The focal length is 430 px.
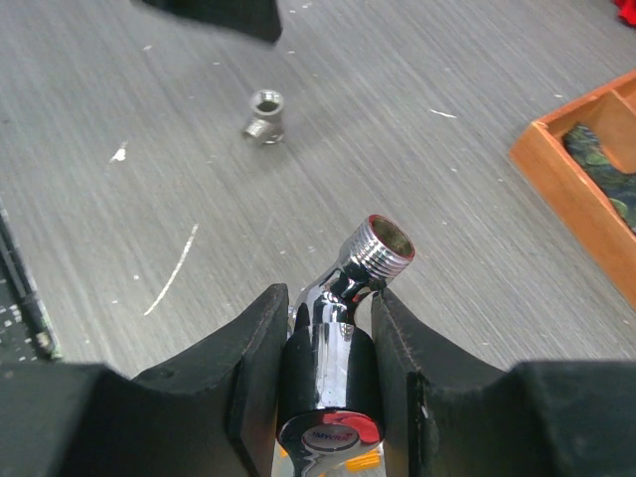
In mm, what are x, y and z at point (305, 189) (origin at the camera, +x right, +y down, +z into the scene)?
(-10, -42, 366)

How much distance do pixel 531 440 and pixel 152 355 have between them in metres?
0.31

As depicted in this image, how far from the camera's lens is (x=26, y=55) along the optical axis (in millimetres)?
413

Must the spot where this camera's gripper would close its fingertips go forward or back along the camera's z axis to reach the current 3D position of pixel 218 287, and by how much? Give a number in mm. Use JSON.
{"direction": "forward", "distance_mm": 182}

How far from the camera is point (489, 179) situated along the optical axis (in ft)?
1.23

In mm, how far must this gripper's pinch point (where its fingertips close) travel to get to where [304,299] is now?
13

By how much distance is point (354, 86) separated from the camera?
0.41m

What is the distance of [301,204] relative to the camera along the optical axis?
1.182ft

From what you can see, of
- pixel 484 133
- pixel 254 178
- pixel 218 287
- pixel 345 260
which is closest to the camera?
pixel 345 260

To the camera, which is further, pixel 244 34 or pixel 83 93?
pixel 83 93

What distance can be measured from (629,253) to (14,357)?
454mm

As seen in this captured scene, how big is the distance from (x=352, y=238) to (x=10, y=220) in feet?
1.09

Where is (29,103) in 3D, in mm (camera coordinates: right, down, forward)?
(-256, -120, 392)

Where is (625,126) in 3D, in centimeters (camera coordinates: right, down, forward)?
(26.8, -9.7, 36.0)

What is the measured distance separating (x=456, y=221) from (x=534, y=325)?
4.04 inches

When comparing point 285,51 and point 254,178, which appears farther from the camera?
point 285,51

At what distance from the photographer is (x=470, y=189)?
14.59 inches

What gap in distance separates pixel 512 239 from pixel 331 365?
287 mm

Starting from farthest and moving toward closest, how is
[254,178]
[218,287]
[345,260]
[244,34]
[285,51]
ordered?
[285,51], [254,178], [218,287], [244,34], [345,260]

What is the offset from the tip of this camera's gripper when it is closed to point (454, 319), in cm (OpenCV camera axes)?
(10.2, 4.3, 17.7)

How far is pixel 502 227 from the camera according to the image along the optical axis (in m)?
0.36

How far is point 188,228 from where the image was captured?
0.35 meters

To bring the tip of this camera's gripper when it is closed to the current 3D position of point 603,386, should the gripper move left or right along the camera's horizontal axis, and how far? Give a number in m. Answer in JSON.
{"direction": "right", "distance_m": 0.018}

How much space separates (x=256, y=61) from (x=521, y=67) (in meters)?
0.27

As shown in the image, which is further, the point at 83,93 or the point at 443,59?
the point at 443,59

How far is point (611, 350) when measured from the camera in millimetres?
320

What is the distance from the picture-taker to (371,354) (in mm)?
124
